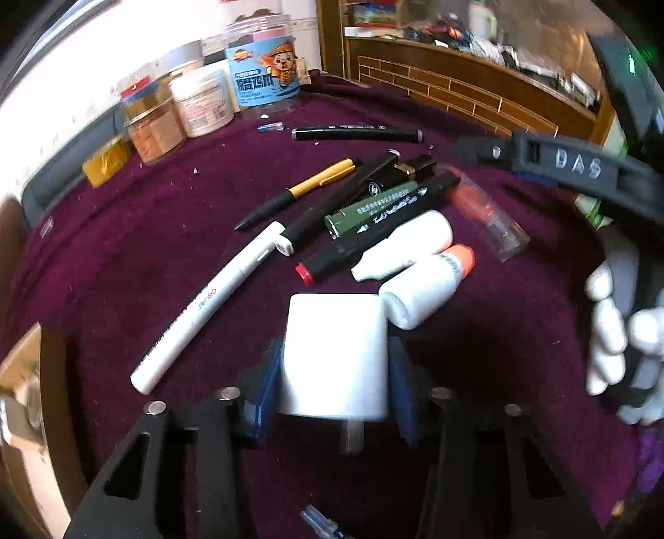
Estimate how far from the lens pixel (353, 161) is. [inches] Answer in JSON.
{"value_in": 8.6}
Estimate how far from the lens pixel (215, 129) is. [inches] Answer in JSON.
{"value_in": 12.2}
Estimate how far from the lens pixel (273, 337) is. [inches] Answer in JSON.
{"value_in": 5.5}
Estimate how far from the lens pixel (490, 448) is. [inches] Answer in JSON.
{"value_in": 2.2}
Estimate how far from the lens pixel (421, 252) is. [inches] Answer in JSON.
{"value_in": 5.6}
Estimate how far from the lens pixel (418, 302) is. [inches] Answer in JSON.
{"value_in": 4.9}
